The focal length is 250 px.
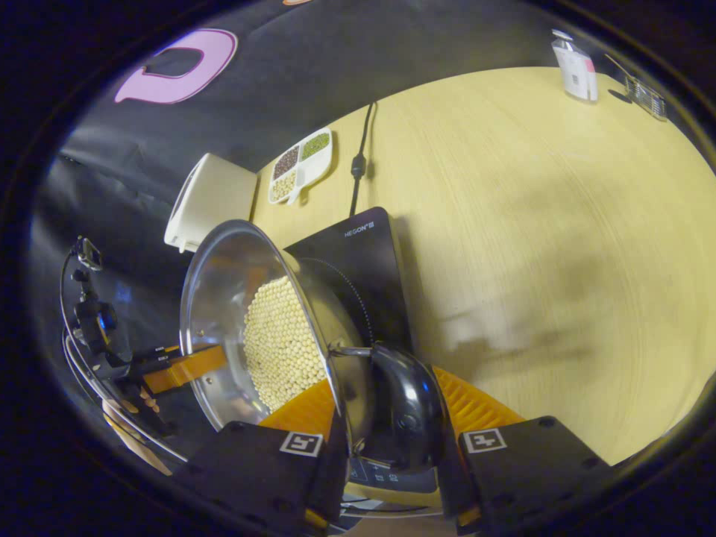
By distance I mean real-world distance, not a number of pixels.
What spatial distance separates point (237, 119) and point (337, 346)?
0.54 m

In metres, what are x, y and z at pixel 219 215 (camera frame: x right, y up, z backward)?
(-0.286, 0.122, -0.422)

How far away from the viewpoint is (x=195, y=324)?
0.854ft

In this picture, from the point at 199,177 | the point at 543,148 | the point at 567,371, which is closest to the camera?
the point at 567,371

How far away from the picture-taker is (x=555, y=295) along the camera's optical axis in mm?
161

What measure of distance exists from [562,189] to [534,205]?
1.77 inches

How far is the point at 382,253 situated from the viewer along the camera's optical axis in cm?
21.7

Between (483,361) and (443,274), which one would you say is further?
(443,274)

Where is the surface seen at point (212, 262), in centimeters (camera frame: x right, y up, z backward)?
(-16.9, 0.9, -24.1)

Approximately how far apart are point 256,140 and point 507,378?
0.64 metres

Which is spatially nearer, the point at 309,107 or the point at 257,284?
the point at 257,284

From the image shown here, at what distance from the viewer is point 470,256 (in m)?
0.22

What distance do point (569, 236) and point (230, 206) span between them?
569 mm

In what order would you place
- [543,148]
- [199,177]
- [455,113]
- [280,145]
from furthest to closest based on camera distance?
[280,145], [199,177], [455,113], [543,148]

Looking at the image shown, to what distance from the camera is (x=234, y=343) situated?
278 mm

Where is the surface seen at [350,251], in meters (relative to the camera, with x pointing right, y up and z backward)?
(-0.008, 0.019, -0.238)

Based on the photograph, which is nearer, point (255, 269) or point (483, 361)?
point (483, 361)

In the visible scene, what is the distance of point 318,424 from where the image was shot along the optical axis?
0.262 feet

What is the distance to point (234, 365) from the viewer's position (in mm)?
272

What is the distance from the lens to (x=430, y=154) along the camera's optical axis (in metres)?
0.28

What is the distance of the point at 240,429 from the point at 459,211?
272mm

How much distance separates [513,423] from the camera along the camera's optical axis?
2.40 inches

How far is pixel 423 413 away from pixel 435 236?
8.08 inches
